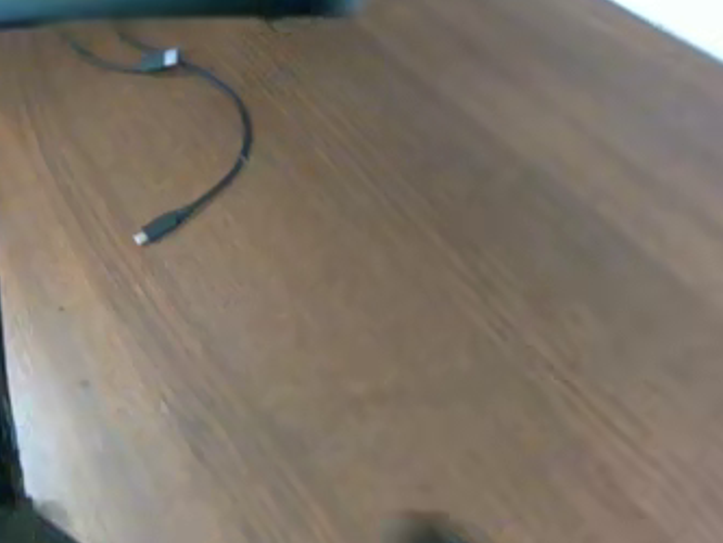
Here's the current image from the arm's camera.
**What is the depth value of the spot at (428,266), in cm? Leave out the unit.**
43.4

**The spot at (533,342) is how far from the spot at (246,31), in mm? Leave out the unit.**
351

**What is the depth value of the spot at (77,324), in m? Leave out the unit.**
0.428

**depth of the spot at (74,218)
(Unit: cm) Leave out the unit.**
48.0

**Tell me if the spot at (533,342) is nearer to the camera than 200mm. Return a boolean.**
false

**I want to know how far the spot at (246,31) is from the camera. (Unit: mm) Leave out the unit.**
580

